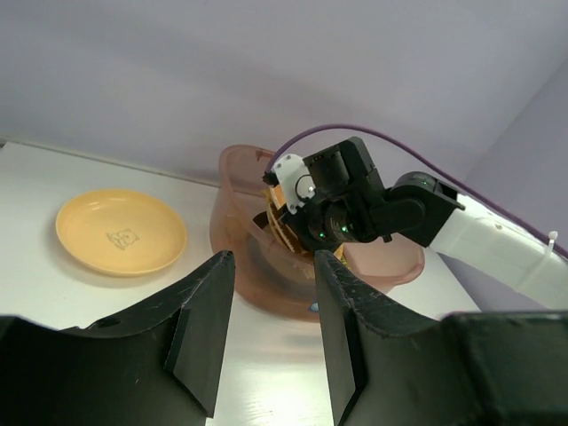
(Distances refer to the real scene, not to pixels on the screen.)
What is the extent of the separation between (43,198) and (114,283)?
0.207m

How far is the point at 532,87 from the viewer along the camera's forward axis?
0.885 metres

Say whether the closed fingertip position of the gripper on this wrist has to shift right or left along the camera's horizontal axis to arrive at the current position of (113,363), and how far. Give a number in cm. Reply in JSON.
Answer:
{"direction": "left", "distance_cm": 1.9}

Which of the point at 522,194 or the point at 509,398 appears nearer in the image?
the point at 509,398

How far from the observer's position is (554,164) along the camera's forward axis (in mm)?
839

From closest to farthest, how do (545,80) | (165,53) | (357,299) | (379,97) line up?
(357,299)
(165,53)
(379,97)
(545,80)

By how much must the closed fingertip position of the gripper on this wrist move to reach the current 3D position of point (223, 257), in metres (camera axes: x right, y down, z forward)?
(-0.018, -0.001, -0.018)

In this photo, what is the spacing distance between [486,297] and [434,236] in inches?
27.88

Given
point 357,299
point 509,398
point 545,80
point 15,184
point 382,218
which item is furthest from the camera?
point 545,80

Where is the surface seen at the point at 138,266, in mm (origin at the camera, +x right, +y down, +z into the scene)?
(-232, 76, 541)

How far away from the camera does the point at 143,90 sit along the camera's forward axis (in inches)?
26.14

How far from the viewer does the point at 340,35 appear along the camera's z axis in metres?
0.686

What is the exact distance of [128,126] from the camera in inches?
27.50

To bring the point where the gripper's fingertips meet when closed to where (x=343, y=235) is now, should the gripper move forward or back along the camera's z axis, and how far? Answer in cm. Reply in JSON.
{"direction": "forward", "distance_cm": 28.6}

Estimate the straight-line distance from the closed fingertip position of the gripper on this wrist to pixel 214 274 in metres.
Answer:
0.041

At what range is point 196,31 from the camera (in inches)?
24.43

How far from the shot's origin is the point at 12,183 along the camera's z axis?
1.858 ft

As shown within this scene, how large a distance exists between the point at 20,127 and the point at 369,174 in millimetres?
661

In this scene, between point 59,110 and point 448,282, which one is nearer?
point 59,110

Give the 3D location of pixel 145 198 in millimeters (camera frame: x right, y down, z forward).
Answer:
(-262, -36, 641)

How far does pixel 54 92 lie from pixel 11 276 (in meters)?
0.359

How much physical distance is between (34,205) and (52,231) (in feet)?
0.207

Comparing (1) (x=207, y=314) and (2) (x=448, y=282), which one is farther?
(2) (x=448, y=282)

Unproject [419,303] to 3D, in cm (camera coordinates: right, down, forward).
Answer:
(31.3, 20.1, 81.5)

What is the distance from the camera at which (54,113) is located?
25.56 inches

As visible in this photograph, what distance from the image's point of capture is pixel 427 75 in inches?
31.12

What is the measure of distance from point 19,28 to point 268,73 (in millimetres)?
420
